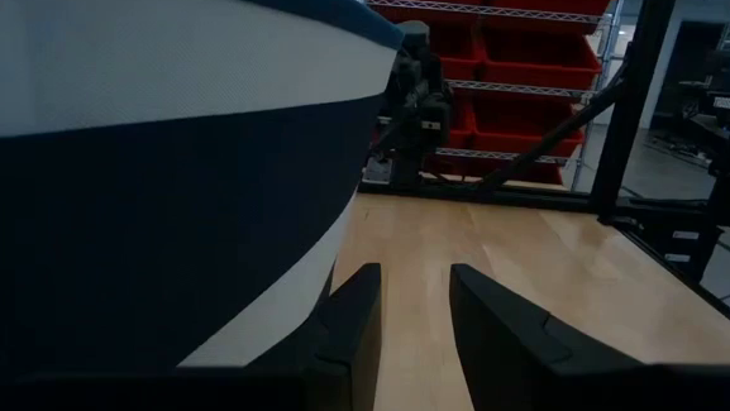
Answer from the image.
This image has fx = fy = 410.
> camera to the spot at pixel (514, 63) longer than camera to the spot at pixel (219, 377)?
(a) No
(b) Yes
(b)
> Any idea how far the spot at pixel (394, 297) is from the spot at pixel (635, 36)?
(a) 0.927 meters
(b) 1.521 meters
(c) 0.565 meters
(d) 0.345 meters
(c)
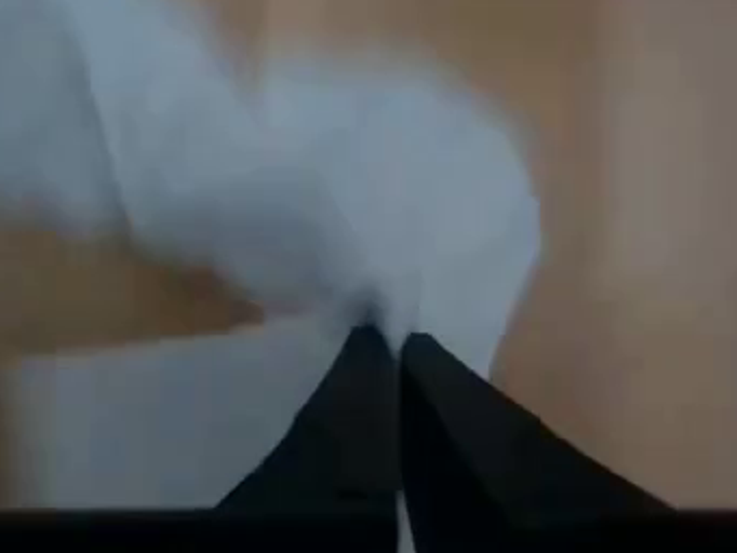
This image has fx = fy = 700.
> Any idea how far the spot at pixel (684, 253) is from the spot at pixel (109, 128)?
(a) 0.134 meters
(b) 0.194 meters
(a)
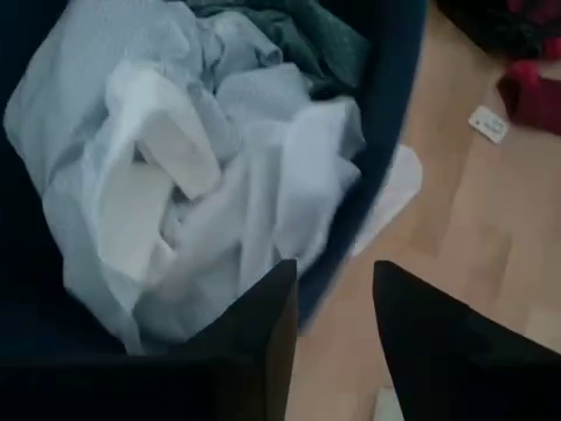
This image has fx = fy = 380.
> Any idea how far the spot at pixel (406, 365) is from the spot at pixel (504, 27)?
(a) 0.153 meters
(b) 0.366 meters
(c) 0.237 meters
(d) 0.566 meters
(d)
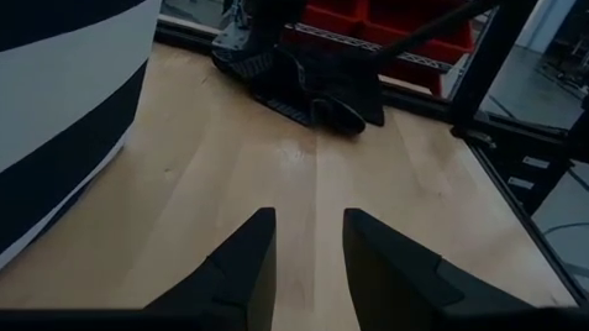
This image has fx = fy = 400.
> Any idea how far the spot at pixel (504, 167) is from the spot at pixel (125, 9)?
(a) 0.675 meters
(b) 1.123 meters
(a)
